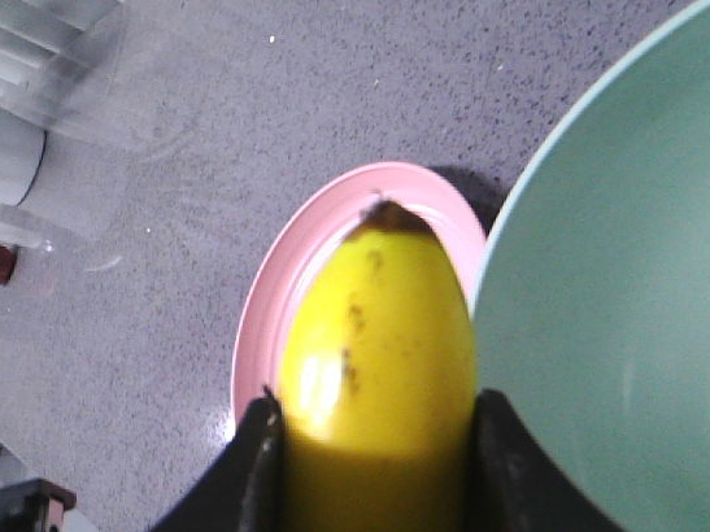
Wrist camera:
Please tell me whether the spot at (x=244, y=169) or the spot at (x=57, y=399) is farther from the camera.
The spot at (x=57, y=399).
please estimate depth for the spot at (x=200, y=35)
68.9cm.
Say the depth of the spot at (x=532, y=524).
7.3cm.
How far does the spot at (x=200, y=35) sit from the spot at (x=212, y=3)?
3.8cm.
